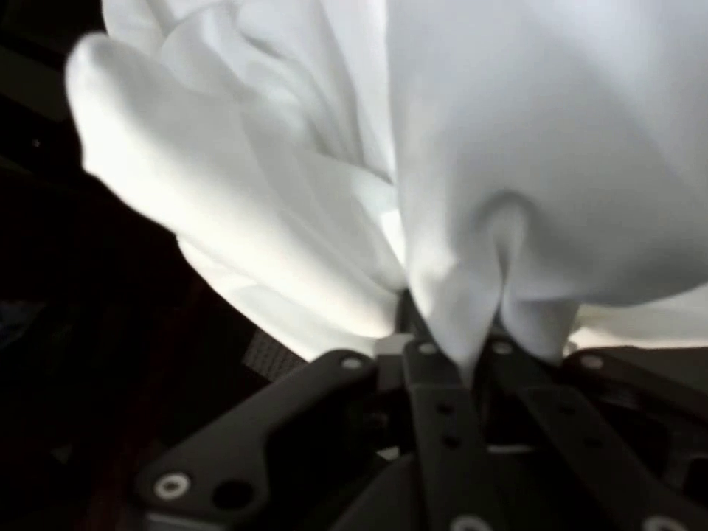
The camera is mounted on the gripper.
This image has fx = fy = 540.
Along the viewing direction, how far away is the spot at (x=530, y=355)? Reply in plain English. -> The camera is separated from the spot at (x=530, y=355) by 13.0 centimetres.
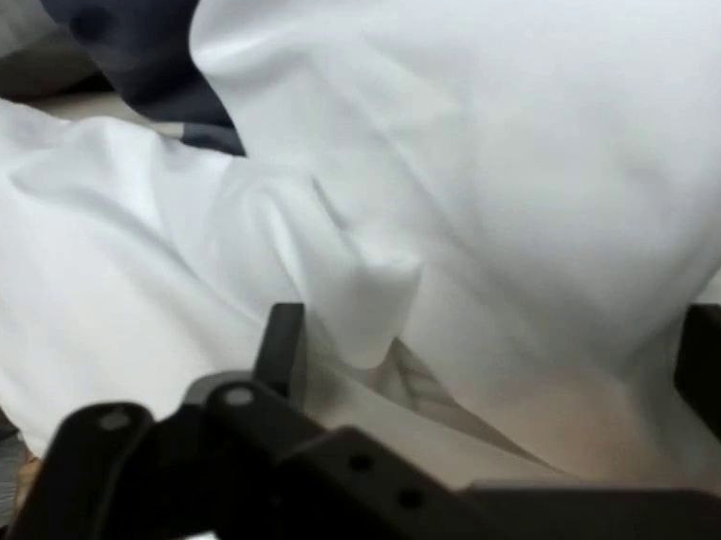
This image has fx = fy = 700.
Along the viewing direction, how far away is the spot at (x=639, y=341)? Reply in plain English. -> The camera is separated from the spot at (x=639, y=341) by 13.8 centimetres.
